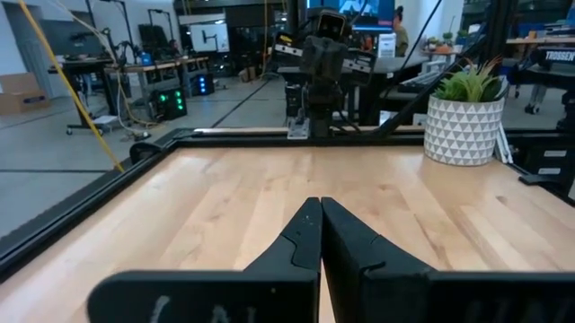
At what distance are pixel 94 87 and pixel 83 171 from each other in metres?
2.541

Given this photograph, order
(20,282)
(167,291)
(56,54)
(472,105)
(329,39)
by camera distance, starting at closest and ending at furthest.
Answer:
(167,291)
(20,282)
(329,39)
(472,105)
(56,54)

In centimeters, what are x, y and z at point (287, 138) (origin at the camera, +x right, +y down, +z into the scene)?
(-0.5, -6.5, 73.1)

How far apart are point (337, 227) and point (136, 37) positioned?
597.1 cm

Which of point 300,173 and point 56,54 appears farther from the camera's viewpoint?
point 56,54

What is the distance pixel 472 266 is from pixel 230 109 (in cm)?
505.3

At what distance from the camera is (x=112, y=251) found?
37.3cm

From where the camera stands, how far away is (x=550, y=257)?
0.334 metres

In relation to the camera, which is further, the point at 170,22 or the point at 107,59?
the point at 170,22

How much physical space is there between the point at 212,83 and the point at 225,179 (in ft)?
20.004

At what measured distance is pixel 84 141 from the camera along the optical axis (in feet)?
12.626

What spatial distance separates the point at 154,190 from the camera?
0.532 meters

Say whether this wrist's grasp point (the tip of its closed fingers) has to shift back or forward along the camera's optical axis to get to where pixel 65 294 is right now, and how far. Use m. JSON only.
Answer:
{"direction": "forward", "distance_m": 0.199}

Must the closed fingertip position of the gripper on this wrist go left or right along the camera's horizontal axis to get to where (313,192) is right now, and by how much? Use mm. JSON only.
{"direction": "right", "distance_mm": 30}

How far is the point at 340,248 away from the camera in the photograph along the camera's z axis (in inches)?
2.85

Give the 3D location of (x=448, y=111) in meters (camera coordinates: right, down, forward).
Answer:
(0.309, -0.103, 0.563)

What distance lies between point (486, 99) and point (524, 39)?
6.124 m

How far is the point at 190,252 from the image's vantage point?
36.8cm

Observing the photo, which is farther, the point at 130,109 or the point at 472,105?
the point at 130,109

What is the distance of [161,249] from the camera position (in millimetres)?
374

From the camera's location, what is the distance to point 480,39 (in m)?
0.612

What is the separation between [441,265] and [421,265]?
0.318 m

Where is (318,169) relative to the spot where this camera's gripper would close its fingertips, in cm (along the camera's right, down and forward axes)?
(4.8, -0.9, 48.8)

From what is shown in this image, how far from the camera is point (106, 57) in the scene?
414.5cm

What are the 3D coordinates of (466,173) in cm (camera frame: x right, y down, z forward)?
(33.7, 1.8, 55.2)

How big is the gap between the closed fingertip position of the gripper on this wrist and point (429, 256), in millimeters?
295

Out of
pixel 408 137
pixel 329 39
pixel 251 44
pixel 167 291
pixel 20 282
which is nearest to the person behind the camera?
pixel 167 291
